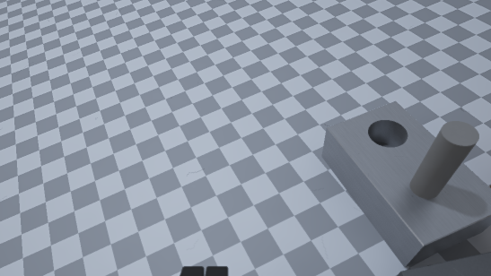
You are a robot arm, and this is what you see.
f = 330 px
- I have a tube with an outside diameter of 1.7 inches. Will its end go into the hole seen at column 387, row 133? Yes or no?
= No.
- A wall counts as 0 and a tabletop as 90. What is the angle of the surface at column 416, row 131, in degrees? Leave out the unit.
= 90
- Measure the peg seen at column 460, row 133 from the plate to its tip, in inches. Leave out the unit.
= 1.7
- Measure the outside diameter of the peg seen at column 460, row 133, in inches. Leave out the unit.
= 0.6
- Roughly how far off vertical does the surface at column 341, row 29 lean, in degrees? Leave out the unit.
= 90
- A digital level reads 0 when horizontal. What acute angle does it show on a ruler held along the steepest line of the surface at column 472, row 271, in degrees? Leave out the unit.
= 0
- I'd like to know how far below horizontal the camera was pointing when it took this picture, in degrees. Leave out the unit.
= 49
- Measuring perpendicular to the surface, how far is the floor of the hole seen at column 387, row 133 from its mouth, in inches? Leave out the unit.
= 0.8
